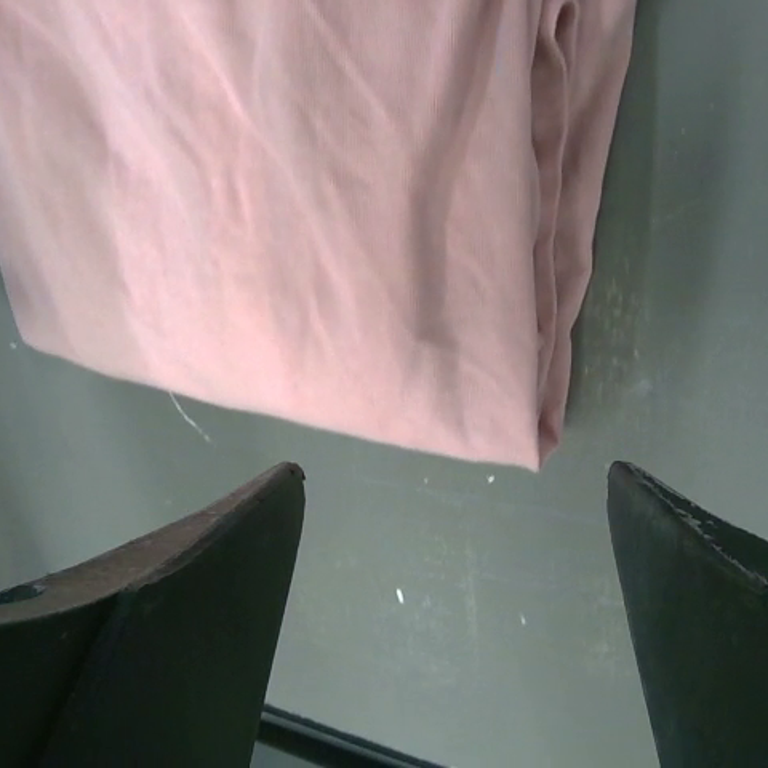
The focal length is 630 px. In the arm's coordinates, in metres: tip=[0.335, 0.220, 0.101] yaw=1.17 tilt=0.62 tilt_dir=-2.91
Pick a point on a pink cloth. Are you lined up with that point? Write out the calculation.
Pink cloth: pixel (312, 212)
Going straight down, the gripper lands at: (517, 402)
Error right in the picture ≈ -0.061 m
Error up in the picture ≈ 0.054 m
Picture right, in the arm's axes = (cos(yaw), sin(yaw)) = (cos(1.17), sin(1.17)) = (0.390, 0.921)
Picture up, in the arm's axes = (-sin(yaw), cos(yaw)) = (-0.921, 0.390)
Move = error right · picture right + error up · picture up = -0.061 · (0.390, 0.921) + 0.054 · (-0.921, 0.390) = (-0.074, -0.035) m
Target = tip + move = (0.335, 0.220) + (-0.074, -0.035) = (0.261, 0.185) m
Distance to move = √((-0.074)² + (-0.035)²) = 0.082 m
Lined up (within 0.02 m)? 0.082 ≥ 0.02, so no
